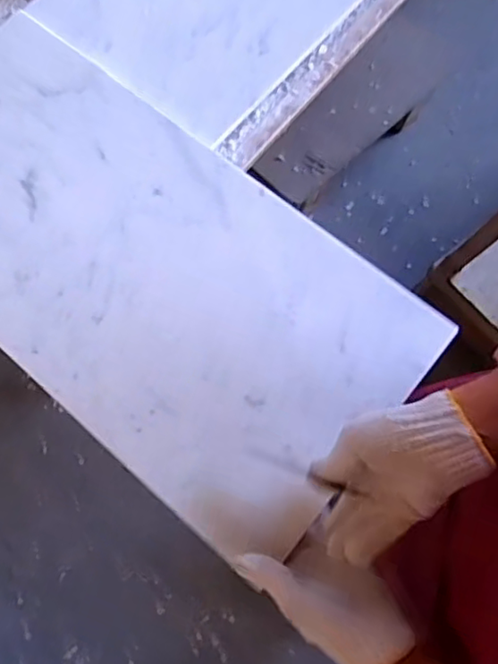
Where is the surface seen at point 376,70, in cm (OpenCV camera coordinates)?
(30.7, -65.7, 151.0)

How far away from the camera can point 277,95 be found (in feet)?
2.290

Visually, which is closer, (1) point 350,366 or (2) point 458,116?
(1) point 350,366

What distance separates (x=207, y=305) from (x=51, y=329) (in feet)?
0.518

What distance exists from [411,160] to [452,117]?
0.588 feet

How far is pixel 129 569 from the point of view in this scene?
128.1 cm

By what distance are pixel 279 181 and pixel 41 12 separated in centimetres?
81.2

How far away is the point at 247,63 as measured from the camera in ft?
2.294

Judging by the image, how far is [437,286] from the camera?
1397 millimetres

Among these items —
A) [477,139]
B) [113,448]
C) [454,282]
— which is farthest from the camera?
[477,139]

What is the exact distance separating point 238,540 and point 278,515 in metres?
0.043

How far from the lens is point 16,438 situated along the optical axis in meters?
1.307

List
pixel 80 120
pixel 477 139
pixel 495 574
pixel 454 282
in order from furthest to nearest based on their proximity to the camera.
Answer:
1. pixel 477 139
2. pixel 454 282
3. pixel 80 120
4. pixel 495 574

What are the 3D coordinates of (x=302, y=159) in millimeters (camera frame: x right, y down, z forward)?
(118, -414, 1431)

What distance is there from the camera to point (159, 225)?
609mm

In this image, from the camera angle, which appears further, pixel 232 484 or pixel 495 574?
pixel 232 484

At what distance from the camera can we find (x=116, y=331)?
0.579 metres

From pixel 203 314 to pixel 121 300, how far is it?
0.276 ft

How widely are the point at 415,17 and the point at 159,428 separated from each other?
5.109 ft

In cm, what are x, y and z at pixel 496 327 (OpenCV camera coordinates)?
(51.0, -1.5, 136.4)

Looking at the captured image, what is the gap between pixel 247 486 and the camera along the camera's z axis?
1.830ft

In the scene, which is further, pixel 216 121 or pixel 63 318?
pixel 216 121

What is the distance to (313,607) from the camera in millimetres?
499
